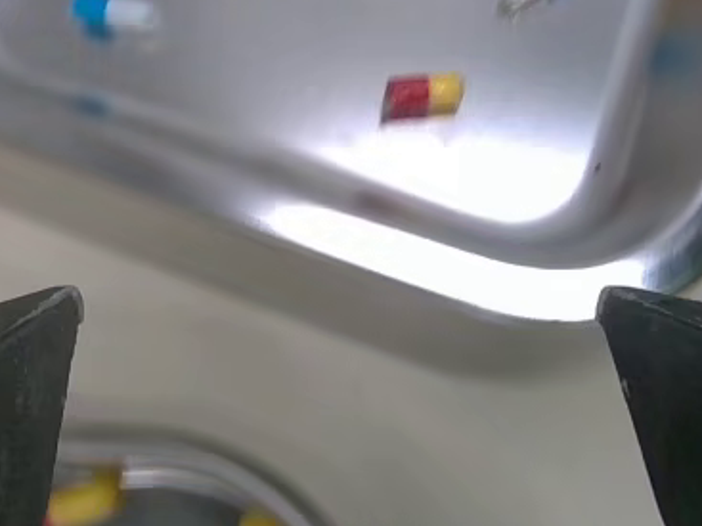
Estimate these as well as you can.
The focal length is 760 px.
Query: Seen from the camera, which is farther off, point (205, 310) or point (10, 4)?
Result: point (10, 4)
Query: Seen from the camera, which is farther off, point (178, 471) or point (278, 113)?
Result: point (278, 113)
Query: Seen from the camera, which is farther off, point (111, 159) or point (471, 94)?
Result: point (471, 94)
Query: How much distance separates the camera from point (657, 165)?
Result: around 16.9 cm
